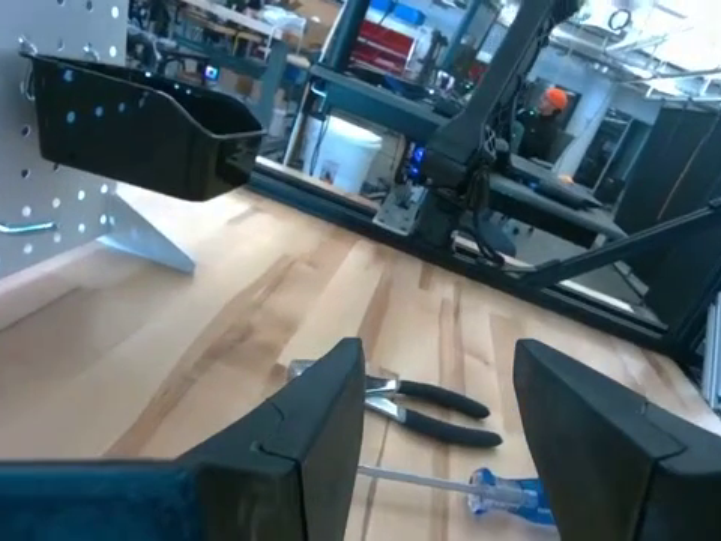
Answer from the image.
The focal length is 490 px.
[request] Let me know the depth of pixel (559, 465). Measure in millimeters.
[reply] 81
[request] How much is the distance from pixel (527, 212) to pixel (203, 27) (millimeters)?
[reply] 2600
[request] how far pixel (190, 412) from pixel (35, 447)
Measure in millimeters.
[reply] 71
